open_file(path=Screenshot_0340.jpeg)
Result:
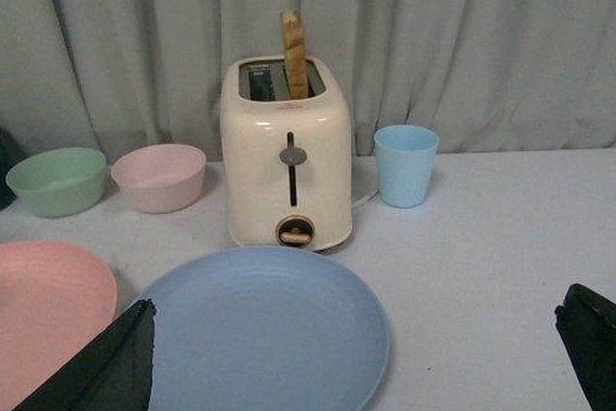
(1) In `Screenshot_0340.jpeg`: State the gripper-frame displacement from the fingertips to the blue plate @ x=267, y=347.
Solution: 1.4 in left, 10.3 in down and 8.9 in forward in the hand's frame.
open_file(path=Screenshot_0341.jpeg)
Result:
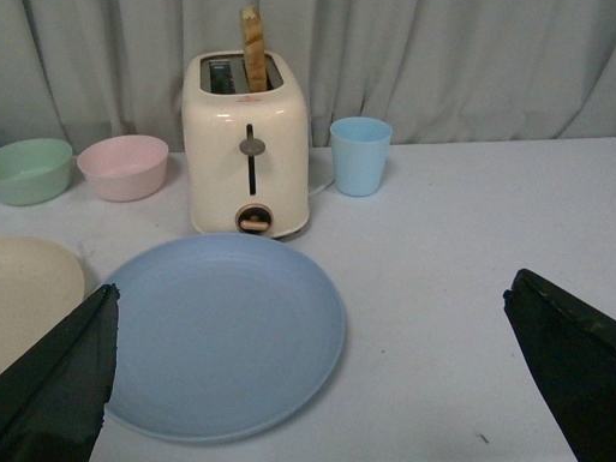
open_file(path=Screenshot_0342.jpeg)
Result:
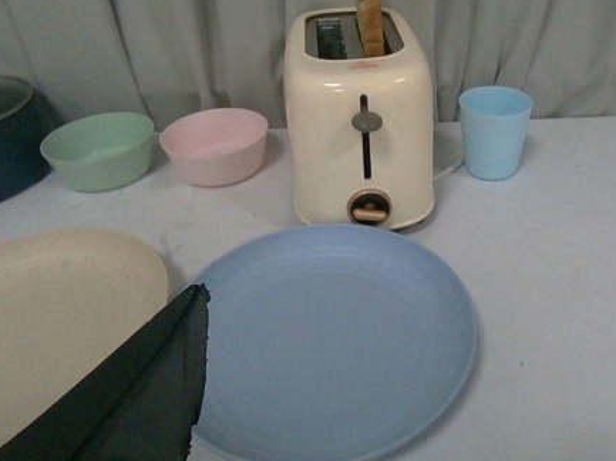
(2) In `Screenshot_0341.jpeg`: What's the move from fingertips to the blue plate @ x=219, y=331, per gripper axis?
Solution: Move the gripper 1.6 in left, 10.3 in down and 8.8 in forward.
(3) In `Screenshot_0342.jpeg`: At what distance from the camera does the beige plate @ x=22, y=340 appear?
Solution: Depth: 17.0 in.
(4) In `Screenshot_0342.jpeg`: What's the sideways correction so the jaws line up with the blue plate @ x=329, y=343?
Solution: Something like 1.6 in left.
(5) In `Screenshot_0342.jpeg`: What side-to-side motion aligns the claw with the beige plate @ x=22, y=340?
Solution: It's 10.9 in left.
